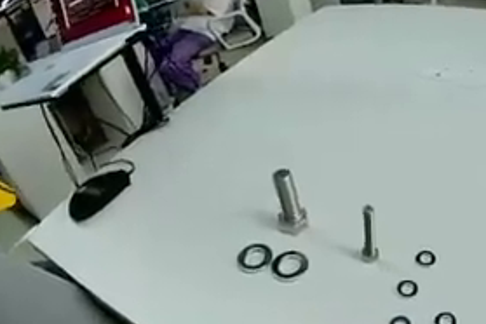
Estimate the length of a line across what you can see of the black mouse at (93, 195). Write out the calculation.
Actual size ~ 10.8 cm
Endpoints: (71, 215), (122, 170)
Size in pixels = sqrt((122 - 71)**2 + (215 - 170)**2) = 68 px
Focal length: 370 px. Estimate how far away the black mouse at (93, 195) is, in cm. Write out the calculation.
Distance from the camera = focal length * actual size / size in pixels = 370 * 10.8 / 68 = 58.8 cm
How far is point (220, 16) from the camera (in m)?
2.163
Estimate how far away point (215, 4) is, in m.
2.198
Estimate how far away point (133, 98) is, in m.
2.582
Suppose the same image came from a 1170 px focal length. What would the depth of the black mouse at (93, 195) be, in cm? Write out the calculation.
Distance from the camera = focal length * actual size / size in pixels = 1170 * 10.8 / 68 = 185.8 cm
